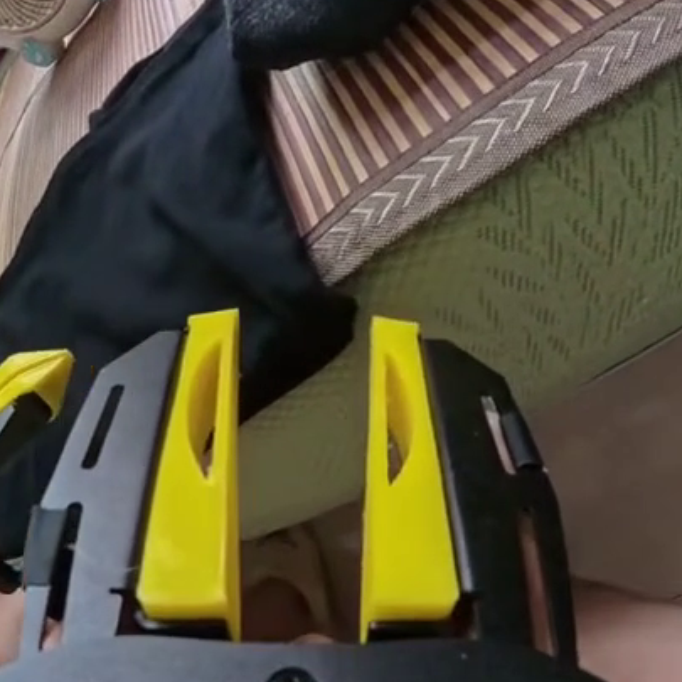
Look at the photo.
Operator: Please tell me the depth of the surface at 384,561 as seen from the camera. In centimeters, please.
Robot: ~6.7 cm.
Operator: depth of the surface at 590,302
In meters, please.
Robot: ~0.192 m.
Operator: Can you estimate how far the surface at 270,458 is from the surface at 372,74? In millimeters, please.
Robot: ~221 mm.
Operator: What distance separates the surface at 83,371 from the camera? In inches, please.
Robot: ~13.6 in.
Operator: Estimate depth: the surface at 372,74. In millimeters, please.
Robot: ~214 mm.
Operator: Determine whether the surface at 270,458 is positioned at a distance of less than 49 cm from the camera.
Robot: Yes.
